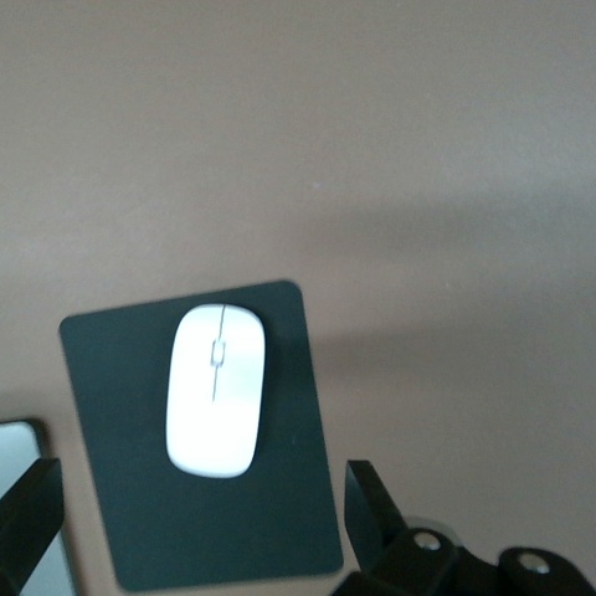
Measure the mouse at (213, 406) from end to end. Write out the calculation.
True size ≈ 11.3 cm
Edges: (207, 476), (222, 305)
Size in pixels = sqrt((222 - 207)^2 + (476 - 305)^2) = 172 px
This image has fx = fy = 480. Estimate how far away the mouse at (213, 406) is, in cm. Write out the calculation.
Depth = focal length * true size / size in pixels = 480 * 11.3 / 172 = 31.5 cm
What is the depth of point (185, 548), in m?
0.34
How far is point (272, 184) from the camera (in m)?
0.30
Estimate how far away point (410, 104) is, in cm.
28.9
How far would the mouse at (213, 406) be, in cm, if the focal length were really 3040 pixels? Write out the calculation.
Depth = focal length * true size / size in pixels = 3040 * 11.3 / 172 = 199.7 cm
